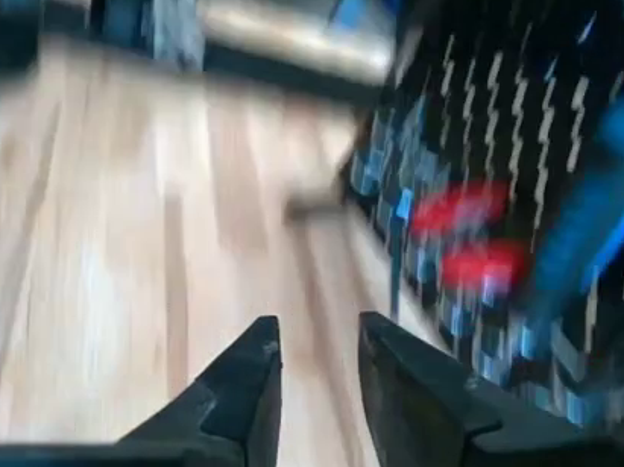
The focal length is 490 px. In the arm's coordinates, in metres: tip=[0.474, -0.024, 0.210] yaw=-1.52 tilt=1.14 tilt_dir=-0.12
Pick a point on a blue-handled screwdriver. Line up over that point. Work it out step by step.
Blue-handled screwdriver: pixel (611, 191)
Going straight down, the gripper lands: below the image
Gap right in the image: about 0.148 m
Gap up in the image: about 0.106 m
Image right, in the arm's axes = (cos(yaw), sin(yaw)) = (cos(-1.52), sin(-1.52)) = (0.051, -0.999)
Image up, in the arm's axes = (-sin(yaw), cos(yaw)) = (0.999, 0.051)
Move = gap right * image right + gap up * image up = 0.148 * (0.051, -0.999) + 0.106 * (0.999, 0.051) = (0.113, -0.142) m
Target = tip + move = (0.474, -0.024) + (0.113, -0.142) = (0.587, -0.166) m
Length of the move = sqrt(0.113^2 + (-0.142)^2) = 0.181 m
Lined up to begin with (within 0.02 m)? 0.181 >= 0.02, so no
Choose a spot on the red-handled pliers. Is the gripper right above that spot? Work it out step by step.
Red-handled pliers: pixel (482, 264)
Going straight down, the gripper lands: below the image
Gap right in the image: about 0.143 m
Gap up in the image: about 0.124 m
Image right, in the arm's axes = (cos(yaw), sin(yaw)) = (cos(-1.52), sin(-1.52)) = (0.051, -0.999)
Image up, in the arm's axes = (-sin(yaw), cos(yaw)) = (0.999, 0.051)
Move = gap right * image right + gap up * image up = 0.143 * (0.051, -0.999) + 0.124 * (0.999, 0.051) = (0.131, -0.137) m
Target = tip + move = (0.474, -0.024) + (0.131, -0.137) = (0.605, -0.161) m
Length of the move = sqrt(0.131^2 + (-0.137)^2) = 0.190 m
Lined up (within 0.02 m)? 0.190 >= 0.02, so no
